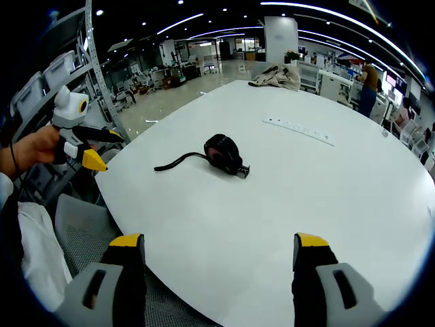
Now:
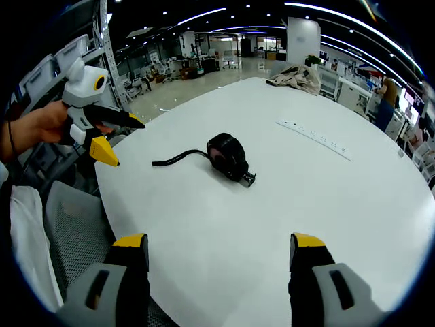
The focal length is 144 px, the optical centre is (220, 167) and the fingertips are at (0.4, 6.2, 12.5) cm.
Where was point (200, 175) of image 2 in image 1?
[200, 174]
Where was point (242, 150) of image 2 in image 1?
[235, 147]
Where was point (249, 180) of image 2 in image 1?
[244, 172]
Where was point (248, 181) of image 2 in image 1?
[244, 173]
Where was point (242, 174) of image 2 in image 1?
[238, 168]
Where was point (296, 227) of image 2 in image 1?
[293, 214]
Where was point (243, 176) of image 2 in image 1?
[239, 169]
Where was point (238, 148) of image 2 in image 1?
[232, 145]
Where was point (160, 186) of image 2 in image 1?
[164, 188]
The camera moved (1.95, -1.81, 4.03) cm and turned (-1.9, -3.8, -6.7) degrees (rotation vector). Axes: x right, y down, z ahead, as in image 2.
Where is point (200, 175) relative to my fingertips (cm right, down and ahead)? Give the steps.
Same point in image 1: (200, 174)
Lens distortion: small
Without the rotation = (200, 174) rotated by (1.9, 3.8, 6.7) degrees = (209, 167)
Parallax in x = 209 - 200 = 9 px, too small to triangulate
Estimated depth ~ 33.0 cm
Right of the camera ~ -4.4 cm
Down from the camera ~ 1.7 cm
From the fingertips = (right, down, depth) - fingertips = (-4.4, 1.7, 33.0) - (0.4, 6.2, 12.5) = (-4.8, -4.5, 20.5) cm
Between the fingers? no
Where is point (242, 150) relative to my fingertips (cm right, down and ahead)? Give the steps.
Same point in image 1: (235, 147)
Lens distortion: small
Without the rotation = (235, 147) rotated by (1.9, 3.8, 6.7) degrees = (247, 144)
Parallax in y = 144 - 150 = -6 px, too small to triangulate
Estimated depth ~ 27.7 cm
Right of the camera = (x - centre x) * depth / focal length = (242 - 220) * 27.7 / 144 = 4.2 cm
Down from the camera = (y - centre y) * depth / focal length = (150 - 167) * 27.7 / 144 = -3.3 cm
From the fingertips = (right, down, depth) - fingertips = (4.2, -3.3, 27.7) - (0.4, 6.2, 12.5) = (3.8, -9.5, 15.2) cm
Between the fingers? no
